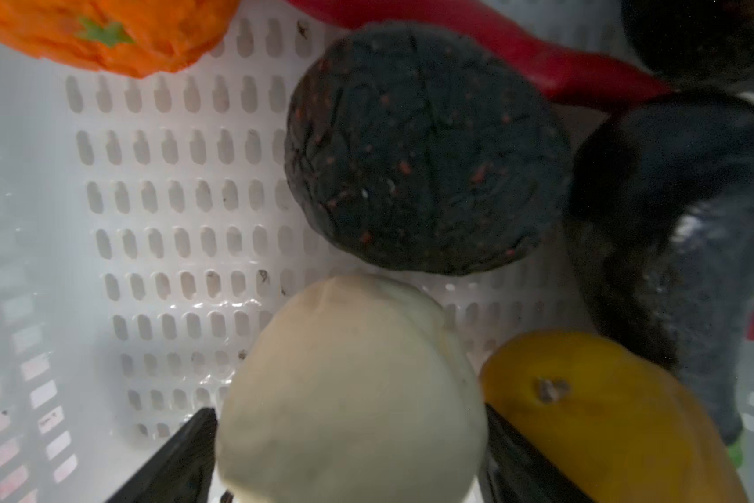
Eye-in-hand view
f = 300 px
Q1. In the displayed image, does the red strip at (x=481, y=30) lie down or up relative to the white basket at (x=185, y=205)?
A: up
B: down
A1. A

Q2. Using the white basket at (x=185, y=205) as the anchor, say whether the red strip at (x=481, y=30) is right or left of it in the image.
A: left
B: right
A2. B

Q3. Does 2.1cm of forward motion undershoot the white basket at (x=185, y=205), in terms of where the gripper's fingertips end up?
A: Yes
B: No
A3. A

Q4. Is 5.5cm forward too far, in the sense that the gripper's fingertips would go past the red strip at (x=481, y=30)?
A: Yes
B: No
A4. A

